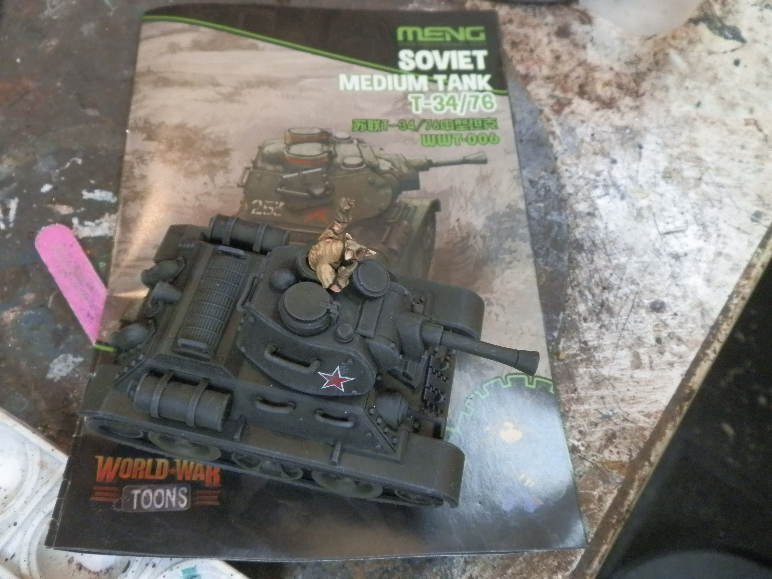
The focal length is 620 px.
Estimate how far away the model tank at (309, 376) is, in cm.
16.3
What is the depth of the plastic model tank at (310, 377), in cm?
16.3
